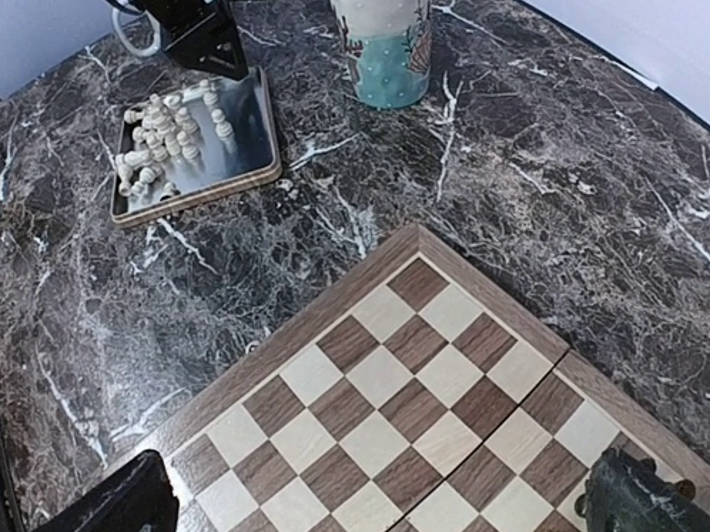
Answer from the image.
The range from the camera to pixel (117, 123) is 20.2 inches.
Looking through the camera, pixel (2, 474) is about 12.2 inches away.
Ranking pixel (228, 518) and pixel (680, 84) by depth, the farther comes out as pixel (680, 84).
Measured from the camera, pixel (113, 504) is 3.0 inches away.
